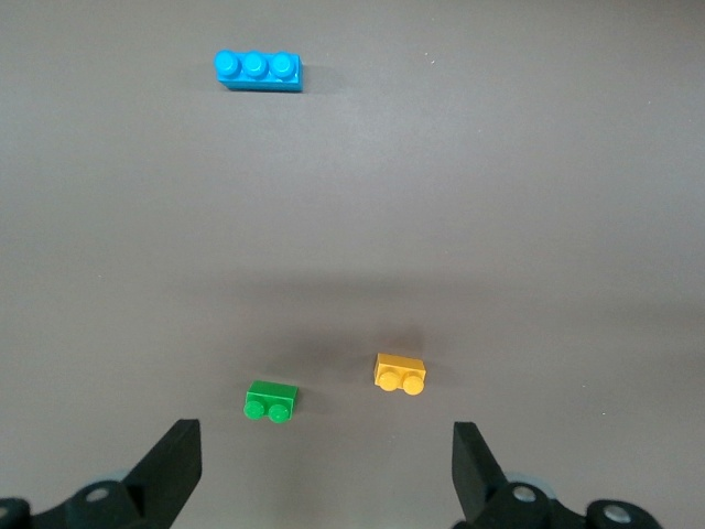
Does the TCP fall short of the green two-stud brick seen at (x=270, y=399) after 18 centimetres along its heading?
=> yes
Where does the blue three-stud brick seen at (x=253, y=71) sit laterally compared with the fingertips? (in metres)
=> left: 0.105 metres
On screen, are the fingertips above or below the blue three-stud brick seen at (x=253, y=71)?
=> below
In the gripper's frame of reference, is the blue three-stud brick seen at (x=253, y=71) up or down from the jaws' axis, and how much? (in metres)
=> up: 0.256 metres
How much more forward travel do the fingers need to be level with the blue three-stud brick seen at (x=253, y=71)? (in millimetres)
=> 336 millimetres
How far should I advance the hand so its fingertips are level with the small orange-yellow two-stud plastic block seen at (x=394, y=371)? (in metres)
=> 0.383 metres
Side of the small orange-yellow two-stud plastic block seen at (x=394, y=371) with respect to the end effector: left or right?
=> right
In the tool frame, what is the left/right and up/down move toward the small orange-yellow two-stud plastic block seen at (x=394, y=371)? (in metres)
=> right: 0.060 metres, then down: 0.105 metres
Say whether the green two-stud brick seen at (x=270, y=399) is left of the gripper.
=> yes
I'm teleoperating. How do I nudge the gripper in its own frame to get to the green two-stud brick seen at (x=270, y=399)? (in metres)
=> left: 0.103 metres, then down: 0.143 metres, then forward: 0.384 metres
